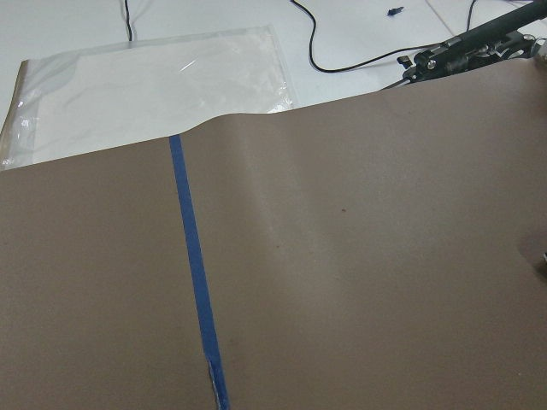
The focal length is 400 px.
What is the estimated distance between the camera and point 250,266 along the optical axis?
0.30 meters

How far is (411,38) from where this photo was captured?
1.937 ft

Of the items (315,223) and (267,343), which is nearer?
(267,343)

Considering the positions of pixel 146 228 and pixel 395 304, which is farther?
pixel 146 228

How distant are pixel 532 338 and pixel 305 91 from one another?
0.39 m

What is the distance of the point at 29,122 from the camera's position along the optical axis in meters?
0.52

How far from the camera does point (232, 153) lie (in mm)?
349

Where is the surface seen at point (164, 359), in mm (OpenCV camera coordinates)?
(-73, 101, 264)

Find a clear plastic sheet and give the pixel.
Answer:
(145, 84)

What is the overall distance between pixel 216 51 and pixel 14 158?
303mm

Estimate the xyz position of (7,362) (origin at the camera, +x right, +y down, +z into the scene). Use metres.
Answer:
(-0.180, 0.105, 0.266)

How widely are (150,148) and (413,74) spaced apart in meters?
0.33

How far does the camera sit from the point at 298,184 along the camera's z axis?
0.33 metres

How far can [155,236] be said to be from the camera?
311 millimetres

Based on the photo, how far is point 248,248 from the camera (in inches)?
11.95

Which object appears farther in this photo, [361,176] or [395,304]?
[361,176]

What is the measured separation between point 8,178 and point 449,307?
371 millimetres

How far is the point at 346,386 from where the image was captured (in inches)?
9.95
